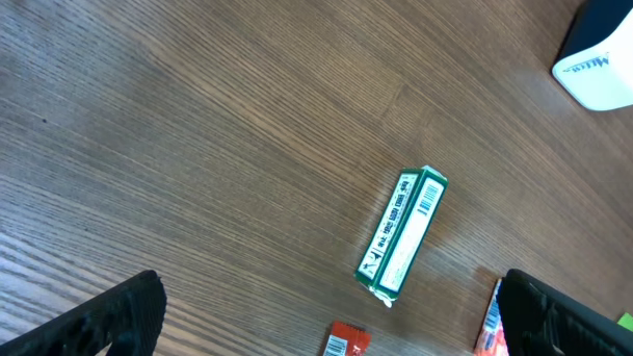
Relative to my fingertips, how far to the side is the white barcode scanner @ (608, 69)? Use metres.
Right by 0.253 metres.
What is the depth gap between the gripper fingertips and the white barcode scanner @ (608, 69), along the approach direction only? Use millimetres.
Approximately 246 millimetres.
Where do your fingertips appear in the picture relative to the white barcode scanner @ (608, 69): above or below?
Below.
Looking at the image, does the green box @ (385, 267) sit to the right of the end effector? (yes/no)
Yes.
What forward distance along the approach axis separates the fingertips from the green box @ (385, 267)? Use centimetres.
Approximately 11.1 centimetres.
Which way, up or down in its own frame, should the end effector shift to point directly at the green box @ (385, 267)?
Down.
